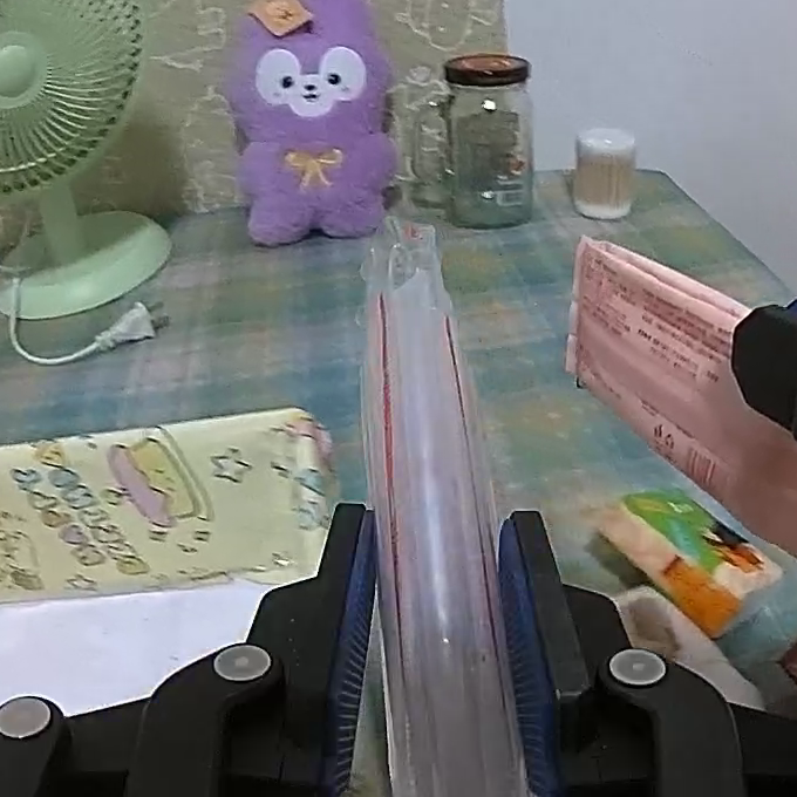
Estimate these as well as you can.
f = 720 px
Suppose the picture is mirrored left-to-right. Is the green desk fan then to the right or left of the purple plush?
right
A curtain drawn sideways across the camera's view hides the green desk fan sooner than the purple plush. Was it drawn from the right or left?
left
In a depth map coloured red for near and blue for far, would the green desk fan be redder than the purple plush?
yes
